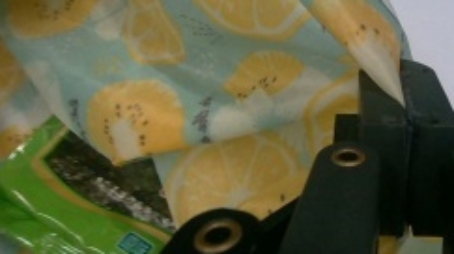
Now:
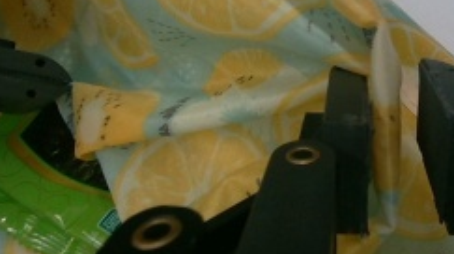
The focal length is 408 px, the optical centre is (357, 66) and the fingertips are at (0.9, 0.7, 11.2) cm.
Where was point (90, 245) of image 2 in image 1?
out of view
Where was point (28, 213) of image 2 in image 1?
[48, 231]
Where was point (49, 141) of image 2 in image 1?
[70, 165]
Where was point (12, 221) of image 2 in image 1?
[31, 237]
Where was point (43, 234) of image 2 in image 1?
[62, 251]
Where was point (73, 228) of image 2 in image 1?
[93, 247]
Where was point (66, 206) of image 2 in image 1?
[86, 226]
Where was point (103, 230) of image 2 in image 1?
[121, 251]
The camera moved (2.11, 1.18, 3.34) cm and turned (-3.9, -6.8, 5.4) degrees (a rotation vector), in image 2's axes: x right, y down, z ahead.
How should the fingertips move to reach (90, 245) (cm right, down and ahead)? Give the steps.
Same point in image 1: out of view, so can't triangulate
Depth by eye ≈ 13.8 cm
Right of the camera ≈ -9.2 cm
Down from the camera ≈ 6.1 cm
From the fingertips = (right, down, depth) − fingertips = (-9.2, 6.1, 13.8) − (0.9, 0.7, 11.2) = (-10.1, 5.4, 2.6) cm
Would closing now pinch that exact spot? no
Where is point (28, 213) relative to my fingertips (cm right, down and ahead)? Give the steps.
Same point in image 1: (48, 231)
Lens distortion: small
Without the rotation = (48, 231) rotated by (3.9, 6.8, -5.4) degrees = (138, 212)
Disparity in x = 138 − 28 = 110 px
Pixels from centre = 138 − 357 = -219 px
Depth = (focal length × move right − pixels from centre × move ahead) / disparity = (408 × 2.11 − (-219) × 3.34) / 110 = (860.88 − (-731.46)) / 110 = 1592.34 / 110 = 14.5 cm
Right of the camera = (x − centre x) × depth / focal length = (28 − 357) × 14.5 / 408 = -11.7 cm
Down from the camera = (y − centre y) × depth / focal length = (213 − 66) × 14.5 / 408 = 5.2 cm
From the fingertips = (right, down, depth) − fingertips = (-11.7, 5.2, 14.5) − (0.9, 0.7, 11.2) = (-12.6, 4.5, 3.3) cm
Would closing now pinch that exact spot? no
